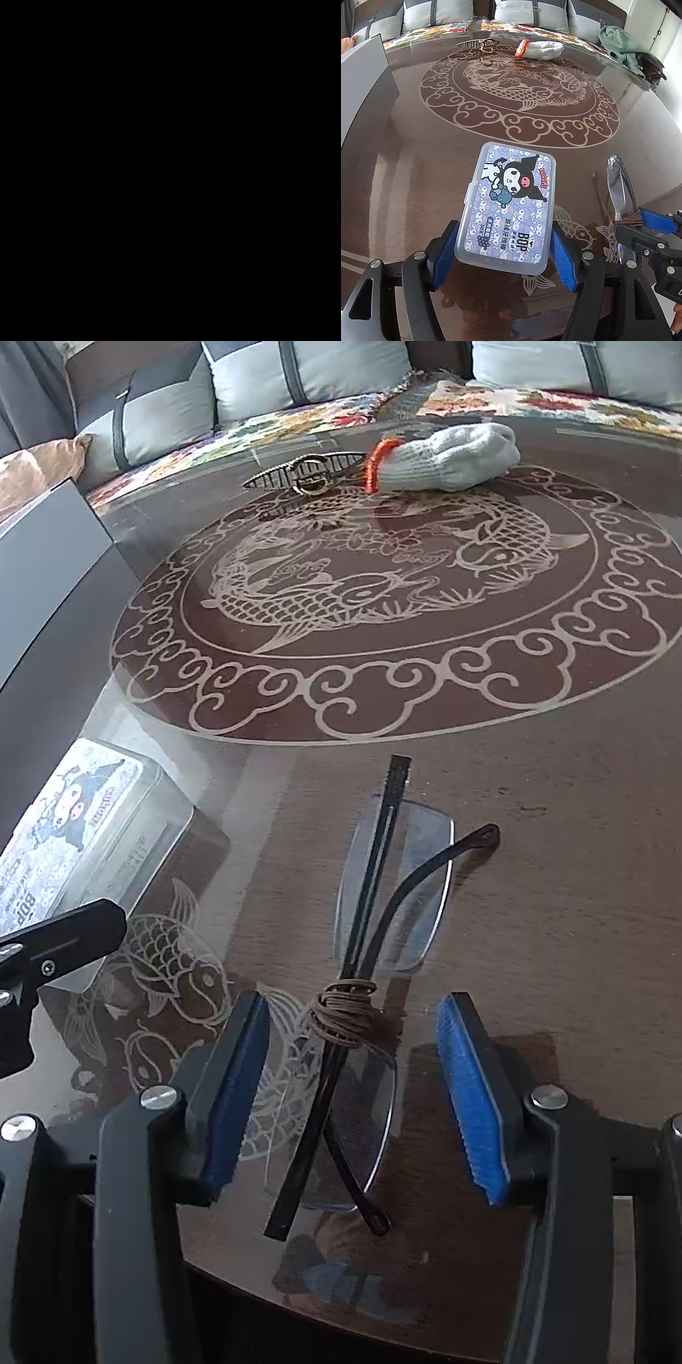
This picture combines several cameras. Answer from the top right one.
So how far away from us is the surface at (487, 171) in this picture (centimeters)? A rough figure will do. approximately 11cm
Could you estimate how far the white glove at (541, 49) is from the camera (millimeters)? approximately 258mm
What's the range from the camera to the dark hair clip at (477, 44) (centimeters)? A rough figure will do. approximately 27cm
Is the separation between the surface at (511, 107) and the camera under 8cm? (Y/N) N
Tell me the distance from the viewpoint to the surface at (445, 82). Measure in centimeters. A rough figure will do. approximately 21cm
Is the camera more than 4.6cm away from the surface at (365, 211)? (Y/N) Y
